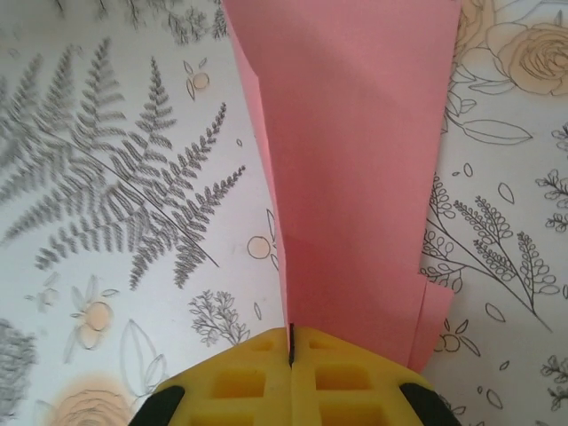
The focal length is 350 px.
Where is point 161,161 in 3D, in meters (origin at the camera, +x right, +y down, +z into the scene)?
(-0.050, -0.021, 0.138)

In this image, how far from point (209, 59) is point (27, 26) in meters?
0.106

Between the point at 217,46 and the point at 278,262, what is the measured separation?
0.093 meters

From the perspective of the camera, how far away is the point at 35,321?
0.135m

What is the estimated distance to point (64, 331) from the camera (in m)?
0.131

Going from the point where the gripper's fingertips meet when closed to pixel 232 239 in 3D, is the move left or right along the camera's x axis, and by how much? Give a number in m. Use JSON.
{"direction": "left", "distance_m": 0.020}

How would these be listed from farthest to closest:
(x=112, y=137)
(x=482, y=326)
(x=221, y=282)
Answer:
(x=112, y=137) > (x=221, y=282) > (x=482, y=326)

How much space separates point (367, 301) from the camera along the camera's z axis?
4.28 inches

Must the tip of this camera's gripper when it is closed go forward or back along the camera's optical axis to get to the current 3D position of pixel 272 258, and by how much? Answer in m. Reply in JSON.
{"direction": "forward", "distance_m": 0.027}

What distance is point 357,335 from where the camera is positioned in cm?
10.7

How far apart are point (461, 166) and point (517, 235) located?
1.07 inches

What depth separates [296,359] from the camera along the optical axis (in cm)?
7.2

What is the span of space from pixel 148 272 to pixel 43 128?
0.290ft

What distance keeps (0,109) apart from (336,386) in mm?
193

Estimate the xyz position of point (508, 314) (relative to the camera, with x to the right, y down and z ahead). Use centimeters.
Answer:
(6.5, 3.0, 10.1)

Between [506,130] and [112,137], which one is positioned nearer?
[506,130]

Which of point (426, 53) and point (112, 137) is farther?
point (112, 137)

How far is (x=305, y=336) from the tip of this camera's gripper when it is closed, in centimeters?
1.2

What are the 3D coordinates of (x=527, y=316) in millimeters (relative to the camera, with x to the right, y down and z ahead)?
(70, 30, 100)

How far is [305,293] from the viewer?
4.40 inches

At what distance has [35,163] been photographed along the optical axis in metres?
0.152

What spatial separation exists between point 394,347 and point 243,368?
0.055 meters

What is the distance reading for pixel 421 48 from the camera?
121 mm

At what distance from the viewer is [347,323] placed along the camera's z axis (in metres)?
0.108

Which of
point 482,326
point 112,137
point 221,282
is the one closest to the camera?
point 482,326

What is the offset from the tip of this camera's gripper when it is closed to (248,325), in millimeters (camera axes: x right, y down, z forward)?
(-14, 2, 23)

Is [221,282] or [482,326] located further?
[221,282]
